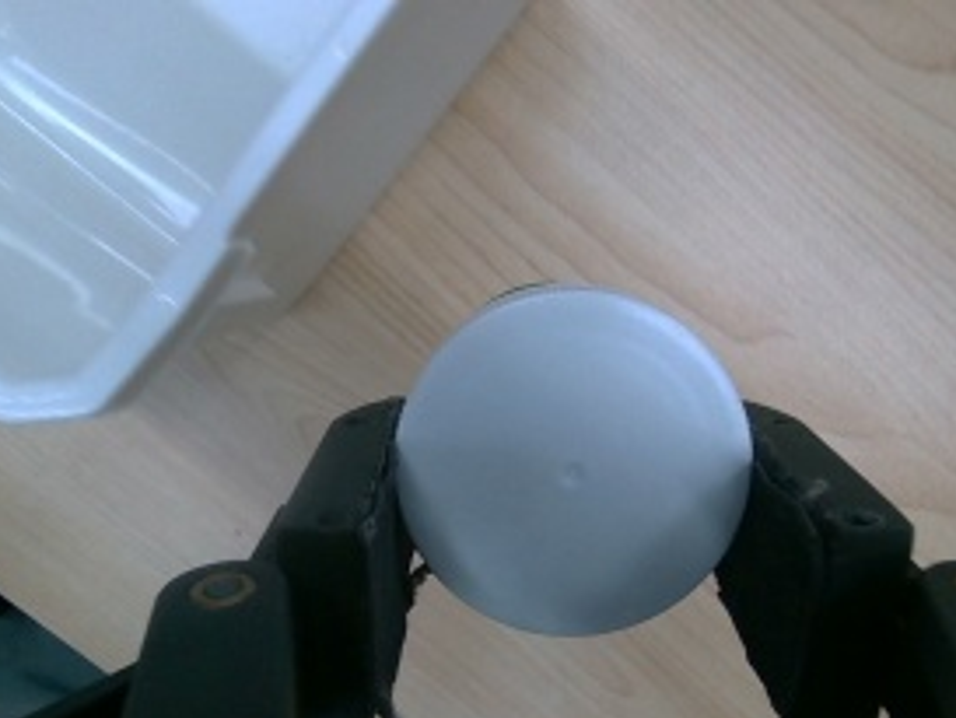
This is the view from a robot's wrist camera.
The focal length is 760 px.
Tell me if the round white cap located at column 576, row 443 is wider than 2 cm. yep
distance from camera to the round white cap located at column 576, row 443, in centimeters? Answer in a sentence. The range from the camera to the round white cap located at column 576, row 443 is 8.7 cm.
